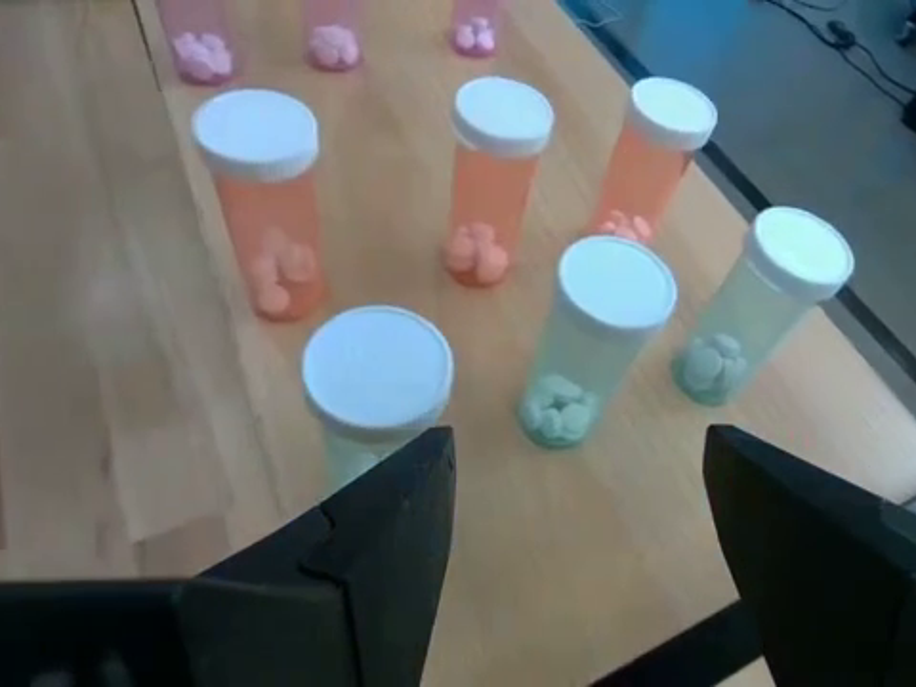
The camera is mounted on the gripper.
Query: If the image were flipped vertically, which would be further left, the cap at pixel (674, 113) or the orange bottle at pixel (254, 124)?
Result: The orange bottle.
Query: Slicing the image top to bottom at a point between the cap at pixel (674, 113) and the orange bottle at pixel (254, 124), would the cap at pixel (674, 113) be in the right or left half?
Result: Right.
